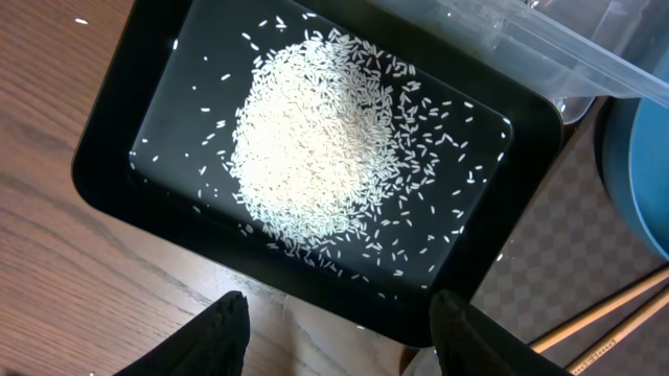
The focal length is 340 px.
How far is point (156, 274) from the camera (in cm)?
26.5
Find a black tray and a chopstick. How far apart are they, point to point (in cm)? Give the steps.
Black tray: at (144, 193), depth ≈ 25.0 cm
Chopstick: at (644, 283), depth ≈ 27.8 cm
Gap across the image ≈ 40.3 cm
Depth gap = 27.8 − 25.0 = 2.8 cm
Distance = √(gap across the image² + depth gap²) = √(40.3² + 2.8²) = 40.4 cm
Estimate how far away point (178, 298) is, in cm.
26.9
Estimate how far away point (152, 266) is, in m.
0.264
